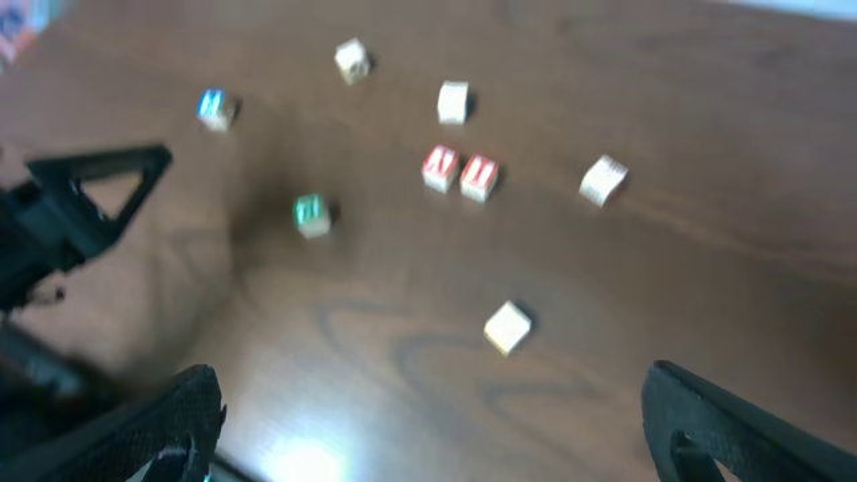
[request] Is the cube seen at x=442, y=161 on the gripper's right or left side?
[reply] right
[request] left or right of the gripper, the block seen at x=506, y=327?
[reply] right
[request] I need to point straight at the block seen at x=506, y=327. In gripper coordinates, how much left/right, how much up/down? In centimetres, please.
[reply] right: 7.4, down: 16.7
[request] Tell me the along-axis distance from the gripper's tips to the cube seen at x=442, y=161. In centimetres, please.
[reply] 39.6
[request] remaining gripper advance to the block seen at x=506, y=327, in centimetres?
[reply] 25.6
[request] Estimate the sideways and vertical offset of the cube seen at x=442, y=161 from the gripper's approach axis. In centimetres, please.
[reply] right: 1.7, down: 4.9
